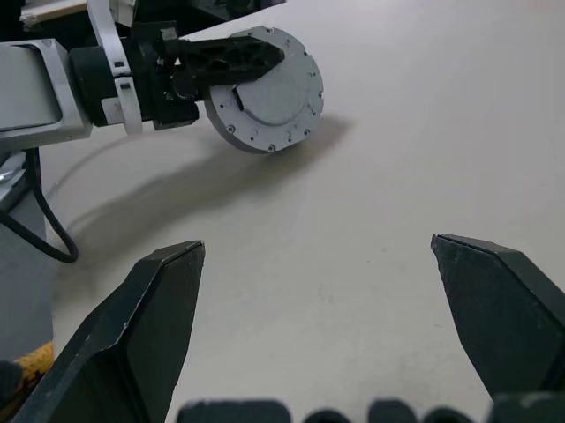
[request] What is the distance between the camera and the spot at pixel 469,329? Roughly is fine.
[reply] around 0.08m
[request] Need the closer of the spot at pixel 107,195 and the spot at pixel 298,329 to the camera.
[reply] the spot at pixel 298,329
[request] What is the depth value of the spot at pixel 481,373? Roughly is fine.
[reply] around 0.08m
[request] Is it the spot at pixel 249,46 or the spot at pixel 68,216 that's closer to the camera?
[reply] the spot at pixel 249,46
